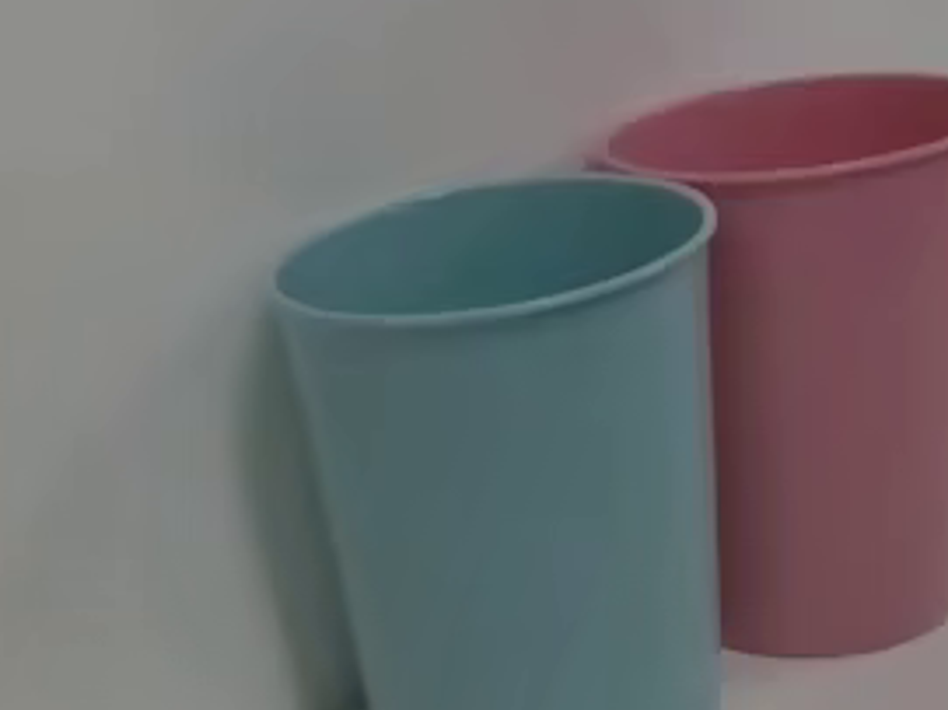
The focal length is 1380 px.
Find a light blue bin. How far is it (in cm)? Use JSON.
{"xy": [512, 452], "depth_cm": 46.7}
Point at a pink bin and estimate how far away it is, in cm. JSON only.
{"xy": [851, 257], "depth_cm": 53.0}
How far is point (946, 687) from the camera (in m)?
0.585
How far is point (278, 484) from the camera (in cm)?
59.0
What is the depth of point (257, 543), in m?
0.594
